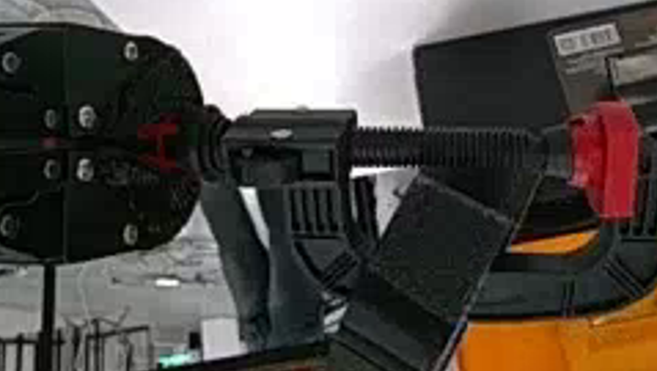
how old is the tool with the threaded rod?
Can't tell its age from a photo.
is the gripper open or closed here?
Can't tell for sure
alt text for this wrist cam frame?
A black clamp-like tool with a threaded rod and a red end piece, next to a black part with silver screws at the left edge.
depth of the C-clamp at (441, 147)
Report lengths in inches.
7.5
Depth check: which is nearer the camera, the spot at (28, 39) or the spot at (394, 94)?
spot at (28, 39)
